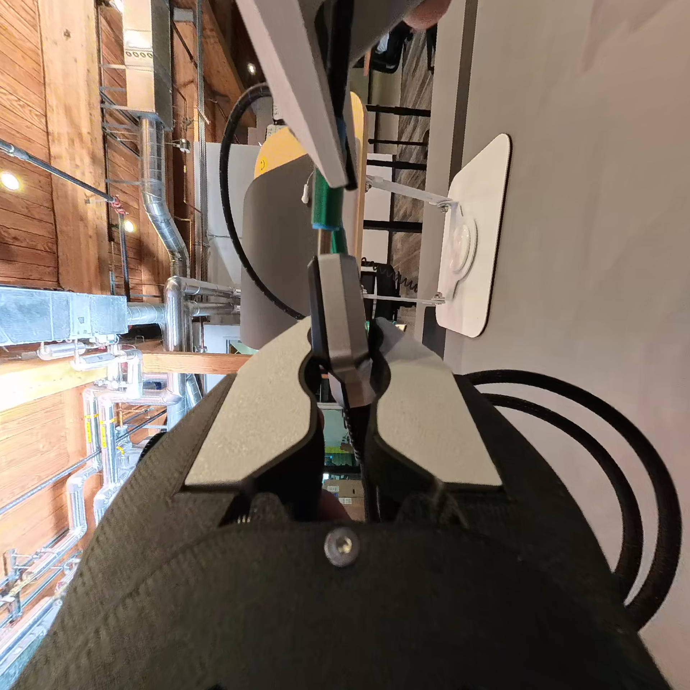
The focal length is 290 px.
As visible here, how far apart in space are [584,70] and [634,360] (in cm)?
21.6

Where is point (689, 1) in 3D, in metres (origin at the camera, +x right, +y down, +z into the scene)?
(0.179, -0.178, 0.150)

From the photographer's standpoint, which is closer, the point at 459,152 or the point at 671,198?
the point at 671,198

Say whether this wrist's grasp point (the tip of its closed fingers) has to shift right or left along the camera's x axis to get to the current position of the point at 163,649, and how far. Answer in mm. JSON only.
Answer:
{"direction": "left", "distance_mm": 25}

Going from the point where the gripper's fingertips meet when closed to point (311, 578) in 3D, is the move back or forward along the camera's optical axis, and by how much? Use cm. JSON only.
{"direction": "back", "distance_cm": 9.7}

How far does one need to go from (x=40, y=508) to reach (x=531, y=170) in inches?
161.59

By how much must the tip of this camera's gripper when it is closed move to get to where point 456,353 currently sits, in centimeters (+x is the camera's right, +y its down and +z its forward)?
(16.1, 2.2, 27.5)

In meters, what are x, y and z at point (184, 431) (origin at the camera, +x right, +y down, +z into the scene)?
(-0.041, 0.022, 0.073)

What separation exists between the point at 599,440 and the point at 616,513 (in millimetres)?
42

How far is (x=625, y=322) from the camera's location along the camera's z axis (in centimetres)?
17.7

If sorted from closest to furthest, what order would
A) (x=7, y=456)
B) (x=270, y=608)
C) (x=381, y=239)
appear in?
(x=270, y=608)
(x=7, y=456)
(x=381, y=239)

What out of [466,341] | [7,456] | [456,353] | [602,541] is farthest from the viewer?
[7,456]

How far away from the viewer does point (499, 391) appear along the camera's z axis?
1.035 ft

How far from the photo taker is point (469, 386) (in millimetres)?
88

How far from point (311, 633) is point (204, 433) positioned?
0.160 ft

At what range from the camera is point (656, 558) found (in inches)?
4.14

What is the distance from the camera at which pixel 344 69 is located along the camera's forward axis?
3.51 inches

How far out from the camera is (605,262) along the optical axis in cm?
19.1

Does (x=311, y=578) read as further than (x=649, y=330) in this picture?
No

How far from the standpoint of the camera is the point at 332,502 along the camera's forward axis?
120mm

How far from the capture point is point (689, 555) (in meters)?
0.141

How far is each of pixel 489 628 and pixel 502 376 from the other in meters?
0.119

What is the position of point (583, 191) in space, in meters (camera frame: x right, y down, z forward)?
(0.174, -0.112, 0.211)

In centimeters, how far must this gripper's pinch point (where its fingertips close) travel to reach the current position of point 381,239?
480.7

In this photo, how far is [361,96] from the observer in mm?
4423

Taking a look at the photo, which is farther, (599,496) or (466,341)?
(466,341)

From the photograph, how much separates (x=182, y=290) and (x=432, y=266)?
3.124 meters
